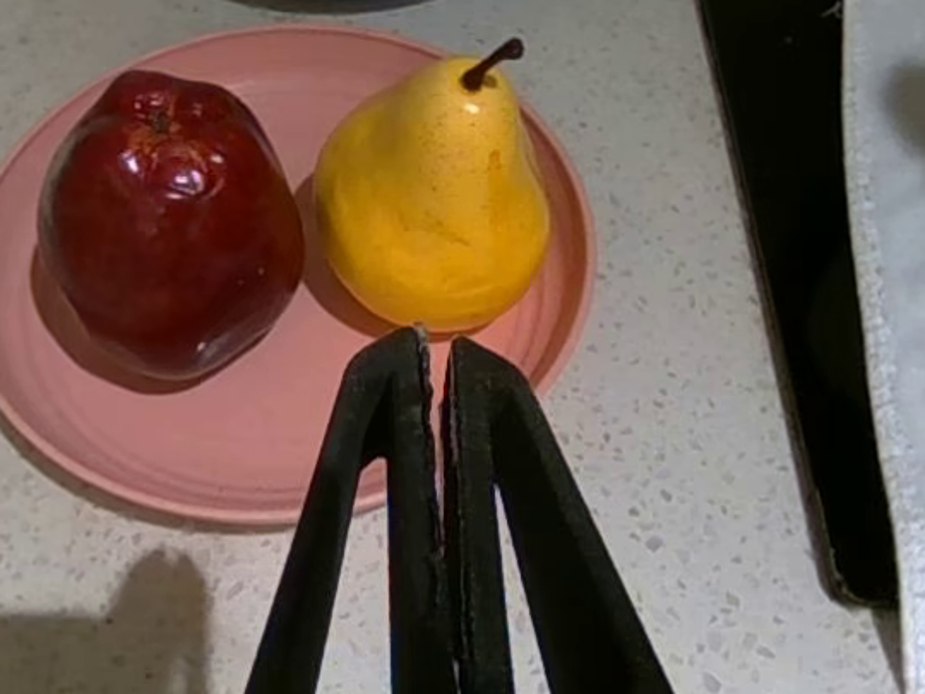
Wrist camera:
farther of the dark red apple at pixel <168, 235> and the pink plate at pixel <199, 449>: the pink plate
true width of the dark red apple at pixel <168, 235>: 66 mm
point-to-point distance the pink plate at pixel <199, 449>–the dark red apple at pixel <168, 235>: 71 mm
